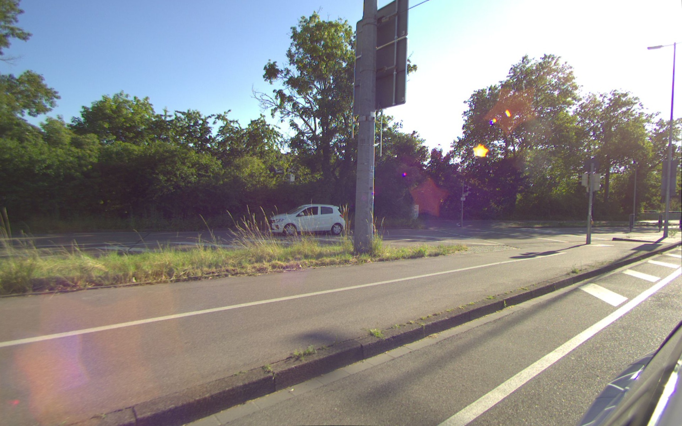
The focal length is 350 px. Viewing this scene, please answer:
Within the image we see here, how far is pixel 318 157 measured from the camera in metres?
22.6

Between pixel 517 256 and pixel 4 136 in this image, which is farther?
pixel 4 136

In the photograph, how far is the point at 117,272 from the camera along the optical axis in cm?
569

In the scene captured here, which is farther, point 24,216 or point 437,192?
point 437,192

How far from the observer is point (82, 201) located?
17414mm

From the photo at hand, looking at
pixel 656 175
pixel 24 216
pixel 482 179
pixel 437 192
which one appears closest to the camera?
pixel 24 216

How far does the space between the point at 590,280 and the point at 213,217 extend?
681 inches

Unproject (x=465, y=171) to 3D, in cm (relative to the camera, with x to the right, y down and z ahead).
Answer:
(1450, -402, 3969)

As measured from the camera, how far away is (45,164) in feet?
54.2

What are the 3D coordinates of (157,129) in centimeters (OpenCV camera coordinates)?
(-1259, -539, 2480)

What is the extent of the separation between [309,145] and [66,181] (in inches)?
506

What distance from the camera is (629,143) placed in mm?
39182

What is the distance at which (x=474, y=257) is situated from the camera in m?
9.52

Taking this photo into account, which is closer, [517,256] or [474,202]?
[517,256]

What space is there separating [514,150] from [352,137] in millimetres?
32767

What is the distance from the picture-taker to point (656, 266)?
9.49 metres

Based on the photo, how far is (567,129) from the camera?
30.8m

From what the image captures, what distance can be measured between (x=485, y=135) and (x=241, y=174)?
2443cm

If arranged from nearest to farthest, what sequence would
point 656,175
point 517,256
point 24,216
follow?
1. point 517,256
2. point 24,216
3. point 656,175

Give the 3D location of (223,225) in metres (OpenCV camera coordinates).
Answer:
(-6.05, 0.88, 18.89)

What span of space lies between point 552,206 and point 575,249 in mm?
32016

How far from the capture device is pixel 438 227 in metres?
23.9

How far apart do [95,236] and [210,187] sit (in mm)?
6295
